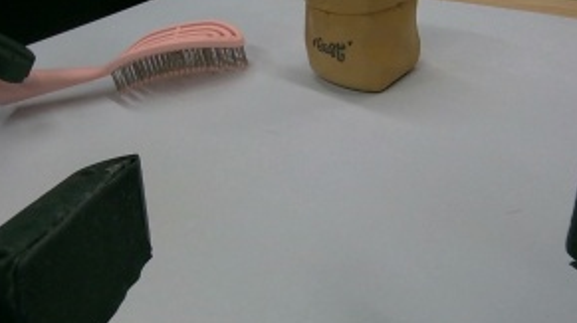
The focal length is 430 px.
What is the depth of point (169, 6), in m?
0.584
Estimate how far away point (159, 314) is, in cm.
18.3
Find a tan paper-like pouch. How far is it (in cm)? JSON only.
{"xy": [365, 22], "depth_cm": 27.4}
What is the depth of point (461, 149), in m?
0.237
